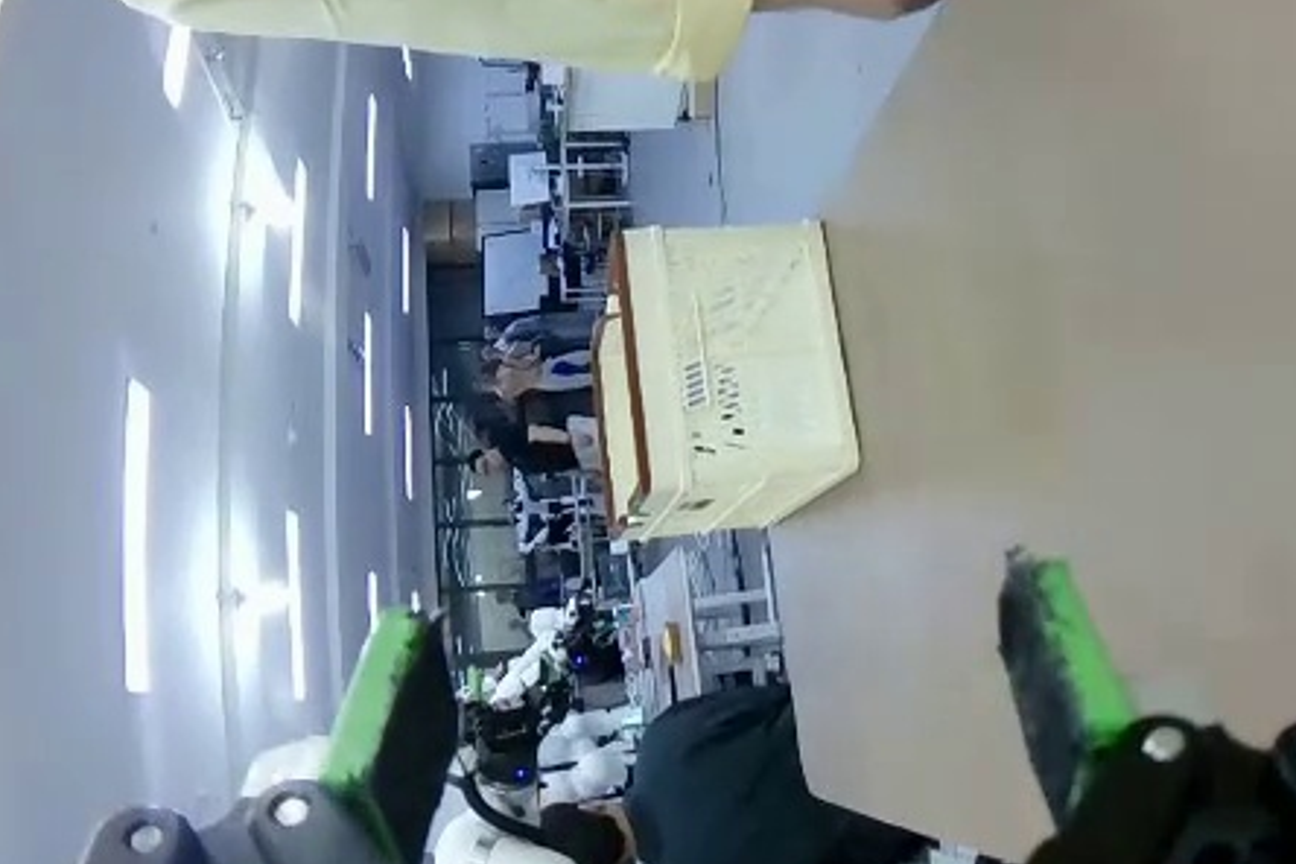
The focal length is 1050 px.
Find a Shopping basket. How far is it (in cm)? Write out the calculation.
Position in the image: (722, 366)
Opposite edges: (641, 383), (848, 375)
Size in the image = sqrt((848 - 641)^2 + (383 - 375)^2) = 207 px
Real size ≈ 19.5 cm
Depth = focal length * real size / size in the image = 1050 * 19.5 / 207 = 98.9 cm
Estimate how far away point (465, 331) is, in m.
5.388
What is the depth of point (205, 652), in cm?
379.5
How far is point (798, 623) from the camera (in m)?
1.201
